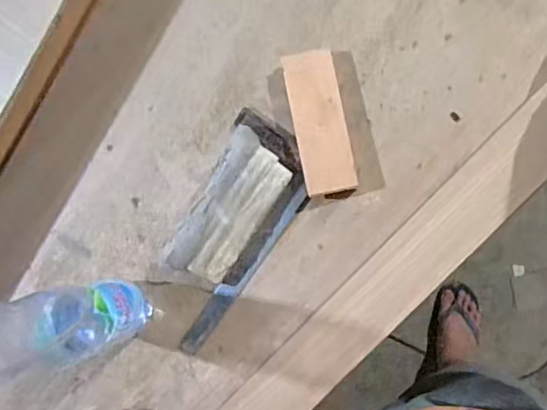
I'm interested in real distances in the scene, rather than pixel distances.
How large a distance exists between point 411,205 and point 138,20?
0.438m

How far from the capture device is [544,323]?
1321 millimetres

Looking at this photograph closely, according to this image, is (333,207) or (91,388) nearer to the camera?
(333,207)

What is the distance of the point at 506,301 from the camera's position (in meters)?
1.355

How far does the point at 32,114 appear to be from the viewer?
2.501 ft

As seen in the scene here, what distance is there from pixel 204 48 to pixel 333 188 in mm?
253

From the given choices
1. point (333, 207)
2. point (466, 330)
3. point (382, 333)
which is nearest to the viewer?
point (382, 333)

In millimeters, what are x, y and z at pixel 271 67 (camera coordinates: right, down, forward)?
(3, -173, 699)

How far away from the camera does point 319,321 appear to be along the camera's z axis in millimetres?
628

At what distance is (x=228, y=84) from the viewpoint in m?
0.719

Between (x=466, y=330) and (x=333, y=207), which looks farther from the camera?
(x=466, y=330)

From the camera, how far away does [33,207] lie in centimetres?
84.1

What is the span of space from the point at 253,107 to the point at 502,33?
322 mm

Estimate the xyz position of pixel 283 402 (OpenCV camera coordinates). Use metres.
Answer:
(0.015, 0.241, 0.636)

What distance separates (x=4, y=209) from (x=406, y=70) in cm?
58.3

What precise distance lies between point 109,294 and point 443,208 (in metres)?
0.401

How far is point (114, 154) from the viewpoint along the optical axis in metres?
0.766

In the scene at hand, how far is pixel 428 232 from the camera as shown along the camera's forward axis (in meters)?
0.593

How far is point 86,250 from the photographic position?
2.541 feet

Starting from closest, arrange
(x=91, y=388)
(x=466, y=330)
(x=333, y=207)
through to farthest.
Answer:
(x=333, y=207)
(x=91, y=388)
(x=466, y=330)

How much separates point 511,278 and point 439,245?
920 mm

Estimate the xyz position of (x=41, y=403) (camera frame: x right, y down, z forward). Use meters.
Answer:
(-0.309, 0.275, 0.777)
